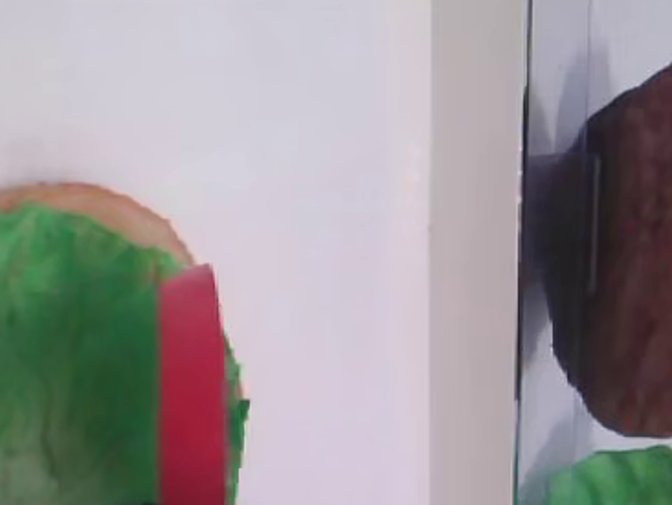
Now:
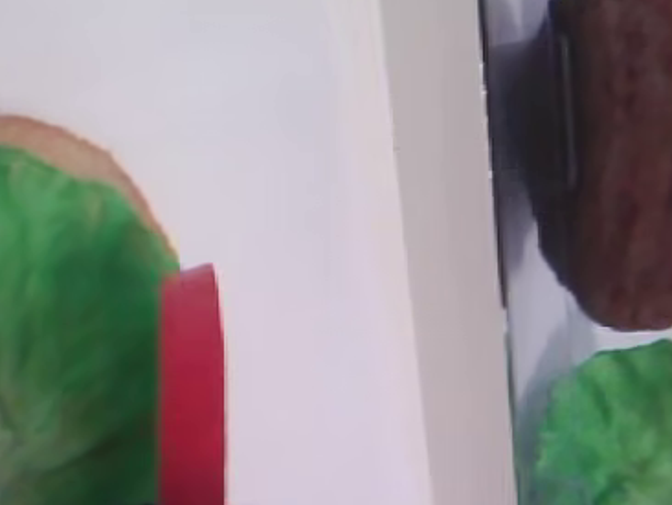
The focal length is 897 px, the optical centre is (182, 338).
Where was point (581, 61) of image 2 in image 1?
[609, 182]
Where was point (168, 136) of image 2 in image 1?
[222, 216]
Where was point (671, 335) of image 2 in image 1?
[669, 443]
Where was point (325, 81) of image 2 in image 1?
[369, 176]
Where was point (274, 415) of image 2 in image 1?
[293, 486]
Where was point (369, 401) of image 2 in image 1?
[382, 479]
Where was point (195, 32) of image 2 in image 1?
[256, 122]
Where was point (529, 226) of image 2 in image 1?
[544, 328]
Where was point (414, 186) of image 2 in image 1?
[441, 279]
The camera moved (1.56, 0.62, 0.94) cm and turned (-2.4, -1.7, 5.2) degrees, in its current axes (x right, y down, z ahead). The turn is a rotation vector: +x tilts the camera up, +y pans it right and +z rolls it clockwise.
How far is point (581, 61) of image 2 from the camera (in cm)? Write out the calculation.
Match in image 1: (609, 182)
Lens distortion: small
Without the rotation = (609, 182) rotated by (2.4, 1.7, -5.2) degrees = (628, 100)
Shift in x = 628 - 581 = 47 px
Pixels from centre = 628 - 182 = 446 px
Depth = (focal length * move right - pixels from centre * move ahead) / shift = (897 * 1.56 - 446 * 0.94) / 47 = (1399.32 - 419.24) / 47 = 980.08 / 47 = 20.9 cm
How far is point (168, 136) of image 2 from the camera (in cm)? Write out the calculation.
Match in image 1: (222, 216)
Lens distortion: small
Without the rotation = (222, 216) rotated by (2.4, 1.7, -5.2) degrees = (236, 173)
Shift in x = 236 - 168 = 68 px
Pixels from centre = 236 - 182 = 54 px
Depth = (focal length * move right - pixels from centre * move ahead) / shift = (897 * 1.56 - 54 * 0.94) / 68 = (1399.32 - 50.76) / 68 = 1348.56 / 68 = 19.8 cm
